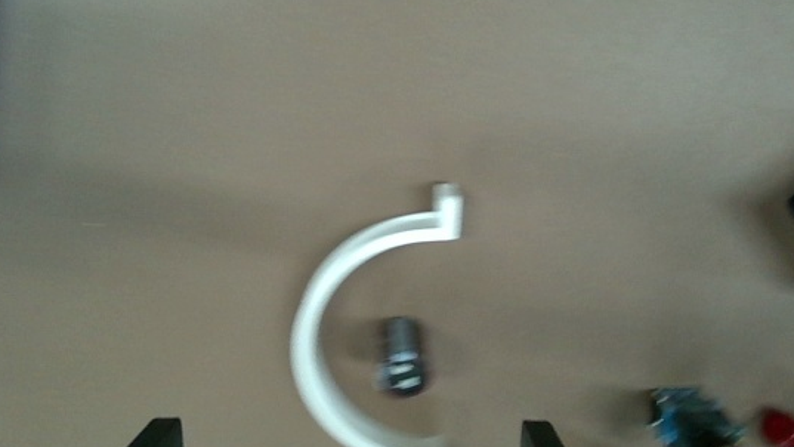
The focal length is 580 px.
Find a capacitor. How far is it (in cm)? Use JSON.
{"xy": [401, 357], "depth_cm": 31.3}
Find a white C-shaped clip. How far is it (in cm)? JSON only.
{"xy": [306, 345], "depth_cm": 33.4}
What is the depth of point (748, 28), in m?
0.302
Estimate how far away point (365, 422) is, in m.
0.371
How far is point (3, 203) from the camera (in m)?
0.328
